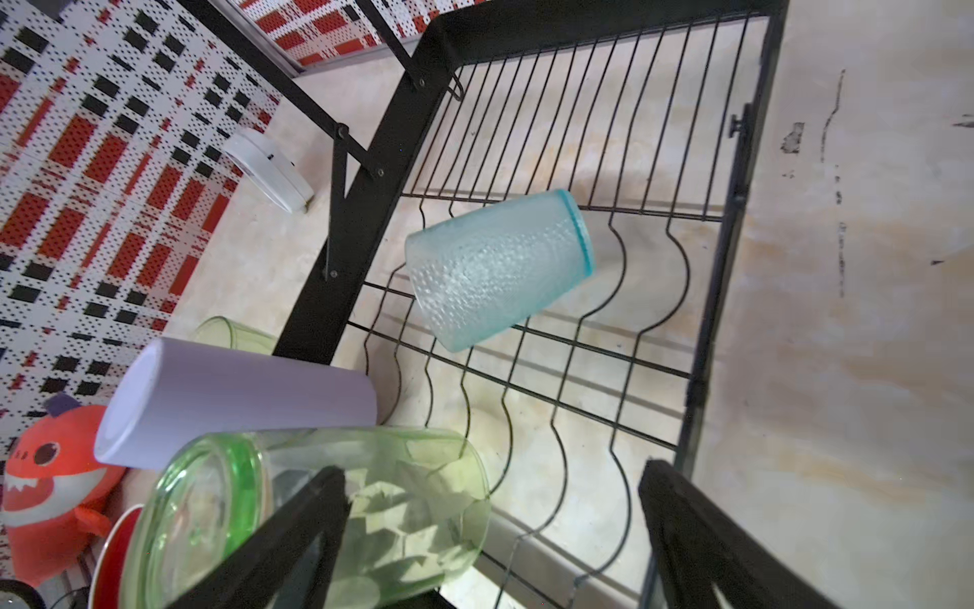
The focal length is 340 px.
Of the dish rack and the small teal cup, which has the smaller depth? The small teal cup
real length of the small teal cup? 0.102m
